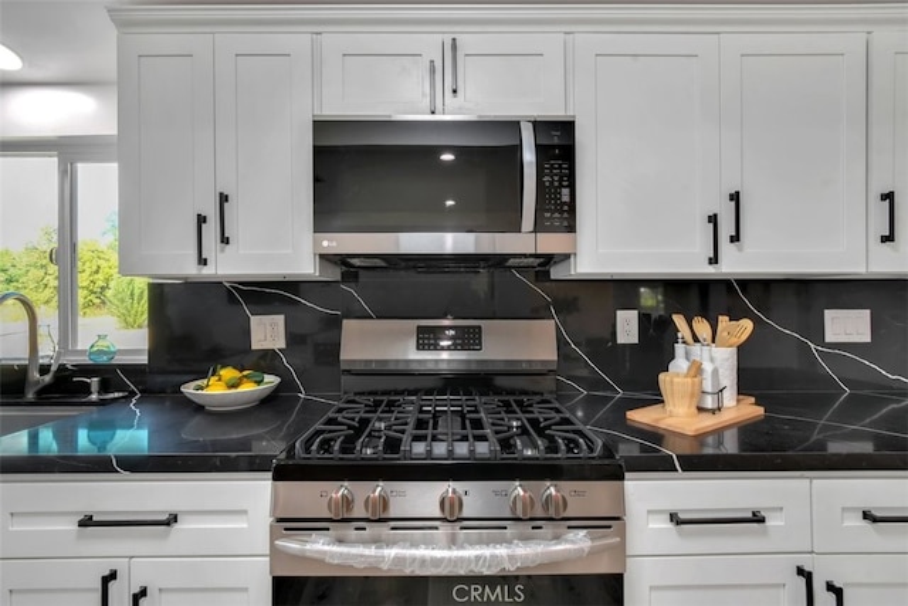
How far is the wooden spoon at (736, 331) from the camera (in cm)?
139.2
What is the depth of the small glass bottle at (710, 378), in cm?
133.2
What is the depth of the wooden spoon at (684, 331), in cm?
142.1
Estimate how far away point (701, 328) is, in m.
1.409
